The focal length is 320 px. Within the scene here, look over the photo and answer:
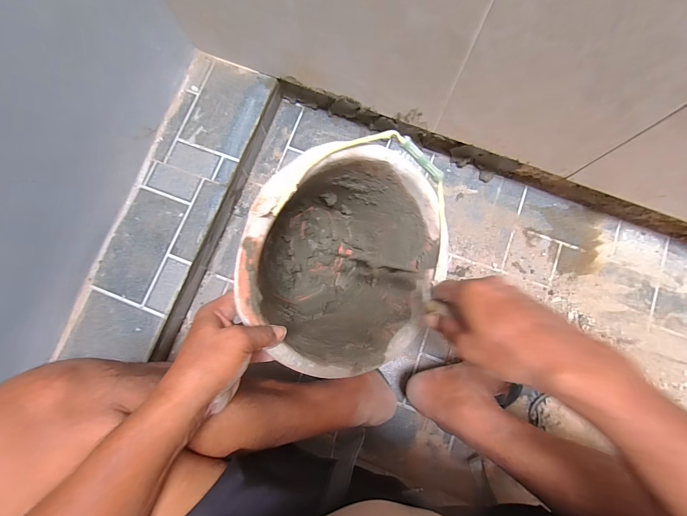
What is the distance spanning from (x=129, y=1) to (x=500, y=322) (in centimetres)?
69.0

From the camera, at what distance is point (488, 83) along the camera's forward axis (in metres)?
0.452

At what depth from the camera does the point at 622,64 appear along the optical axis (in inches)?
13.84

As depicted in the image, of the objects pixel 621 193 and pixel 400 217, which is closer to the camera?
pixel 400 217

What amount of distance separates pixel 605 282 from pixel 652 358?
0.539ft

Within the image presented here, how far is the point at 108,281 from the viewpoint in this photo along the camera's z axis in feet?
1.892

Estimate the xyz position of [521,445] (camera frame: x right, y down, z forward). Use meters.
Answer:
(0.239, 0.253, 0.430)

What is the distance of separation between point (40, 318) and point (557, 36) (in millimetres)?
809

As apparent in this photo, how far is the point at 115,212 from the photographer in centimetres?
58.8

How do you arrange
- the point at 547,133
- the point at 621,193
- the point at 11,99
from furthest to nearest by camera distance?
the point at 621,193 > the point at 547,133 > the point at 11,99

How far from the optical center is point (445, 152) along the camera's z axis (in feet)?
2.197

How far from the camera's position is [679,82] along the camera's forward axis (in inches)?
13.63

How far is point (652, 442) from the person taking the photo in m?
0.207

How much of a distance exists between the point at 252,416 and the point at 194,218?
1.255ft

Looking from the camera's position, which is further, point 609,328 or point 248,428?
point 609,328

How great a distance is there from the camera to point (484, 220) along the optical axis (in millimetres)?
656

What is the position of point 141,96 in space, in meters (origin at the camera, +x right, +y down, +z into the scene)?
(-0.363, -0.291, 0.575)

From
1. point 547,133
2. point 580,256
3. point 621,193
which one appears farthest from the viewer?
point 580,256

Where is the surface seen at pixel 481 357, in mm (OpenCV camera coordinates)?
(117, 84, 269)

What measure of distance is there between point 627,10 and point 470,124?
243 mm

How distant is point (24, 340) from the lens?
0.489 meters

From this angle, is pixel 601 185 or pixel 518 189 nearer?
pixel 601 185
